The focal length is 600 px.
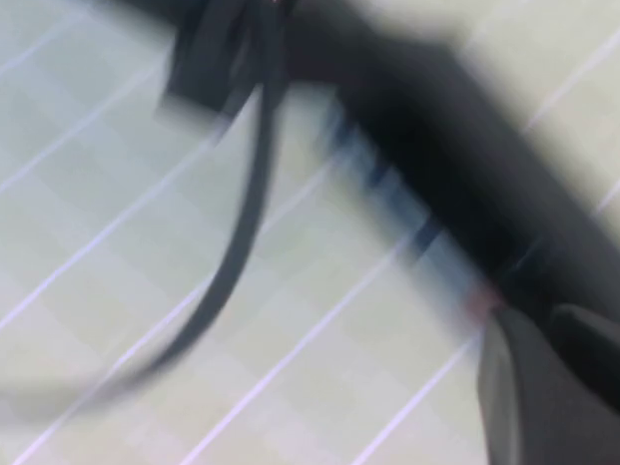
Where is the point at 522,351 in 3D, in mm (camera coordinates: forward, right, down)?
(95, 33, 19)

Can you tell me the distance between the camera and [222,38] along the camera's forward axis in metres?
0.188

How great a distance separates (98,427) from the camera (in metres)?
0.257

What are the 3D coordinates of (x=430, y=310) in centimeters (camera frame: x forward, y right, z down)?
(25.9, 5.2, 3.4)

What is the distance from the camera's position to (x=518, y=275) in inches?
9.26

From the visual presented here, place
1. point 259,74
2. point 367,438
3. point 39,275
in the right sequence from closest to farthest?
point 259,74
point 367,438
point 39,275

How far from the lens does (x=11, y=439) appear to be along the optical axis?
25.7 cm

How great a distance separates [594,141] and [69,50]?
0.265 m

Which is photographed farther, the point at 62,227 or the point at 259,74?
the point at 62,227

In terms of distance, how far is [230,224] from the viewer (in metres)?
0.279

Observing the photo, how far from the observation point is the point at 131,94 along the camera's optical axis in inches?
12.28

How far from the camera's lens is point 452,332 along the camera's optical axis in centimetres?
25.6

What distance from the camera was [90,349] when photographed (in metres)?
0.268

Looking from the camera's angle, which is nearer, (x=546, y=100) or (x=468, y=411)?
(x=468, y=411)

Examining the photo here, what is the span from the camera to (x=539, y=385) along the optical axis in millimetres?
85

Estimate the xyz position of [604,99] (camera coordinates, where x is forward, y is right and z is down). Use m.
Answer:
(0.286, 0.137, -0.062)

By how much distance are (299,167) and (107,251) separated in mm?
98

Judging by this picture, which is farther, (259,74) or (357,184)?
(357,184)

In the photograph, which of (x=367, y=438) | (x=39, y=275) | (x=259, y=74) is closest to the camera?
(x=259, y=74)

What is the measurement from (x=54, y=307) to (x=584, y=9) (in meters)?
0.292

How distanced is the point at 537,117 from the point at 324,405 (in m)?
0.163

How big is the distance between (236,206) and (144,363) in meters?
0.082

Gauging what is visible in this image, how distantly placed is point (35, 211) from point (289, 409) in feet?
0.506
